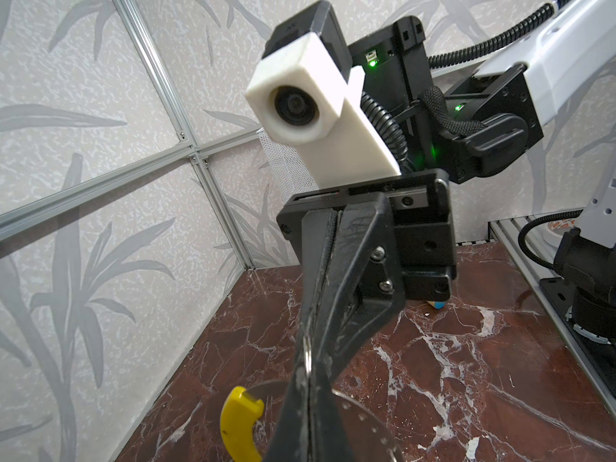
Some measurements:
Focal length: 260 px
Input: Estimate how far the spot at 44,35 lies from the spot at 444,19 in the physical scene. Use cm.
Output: roughly 74.7 cm
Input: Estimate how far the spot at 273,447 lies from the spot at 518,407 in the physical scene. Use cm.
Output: roughly 42.0 cm
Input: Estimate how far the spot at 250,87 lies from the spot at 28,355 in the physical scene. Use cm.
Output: roughly 55.7 cm
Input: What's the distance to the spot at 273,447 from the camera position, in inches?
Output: roughly 2.4 in
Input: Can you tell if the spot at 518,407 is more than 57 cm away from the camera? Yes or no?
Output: no
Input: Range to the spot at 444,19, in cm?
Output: roughly 49.5 cm
